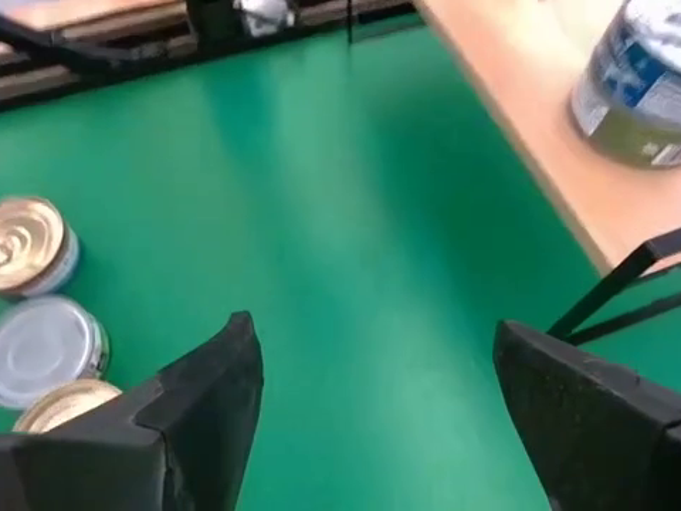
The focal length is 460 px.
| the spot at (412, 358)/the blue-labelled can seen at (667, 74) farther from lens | the spot at (412, 358) |
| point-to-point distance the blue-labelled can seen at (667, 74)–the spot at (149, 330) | 383 millimeters |
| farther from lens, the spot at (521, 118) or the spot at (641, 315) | the spot at (641, 315) |
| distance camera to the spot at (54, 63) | 476 millimeters |
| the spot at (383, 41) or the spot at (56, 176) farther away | the spot at (383, 41) |
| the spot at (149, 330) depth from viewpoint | 379 millimeters |
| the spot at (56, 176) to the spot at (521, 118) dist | 430 millimeters |
